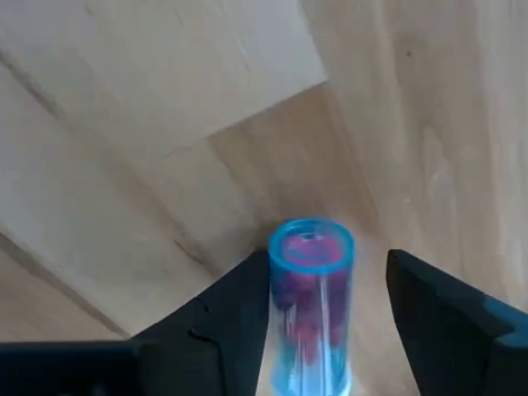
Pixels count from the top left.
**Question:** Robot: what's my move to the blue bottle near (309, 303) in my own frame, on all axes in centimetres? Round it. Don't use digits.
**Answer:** one centimetre left, then one centimetre down, then one centimetre back

